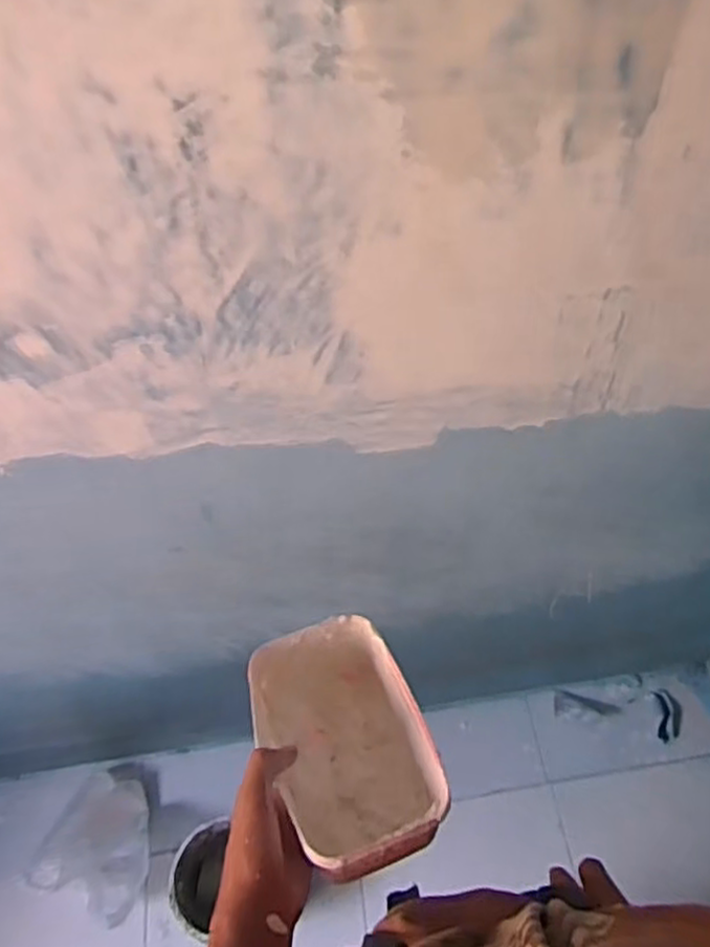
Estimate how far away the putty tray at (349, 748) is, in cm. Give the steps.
Edges: (293, 631), (399, 862)
True size ≈ 20.7 cm
Size in pixels = √((399 - 293)² + (862 - 631)²) = 254 px
Focal length ≈ 740 px
Distance = focal length · true size / size in pixels = 740 · 20.7 / 254 = 60.3 cm
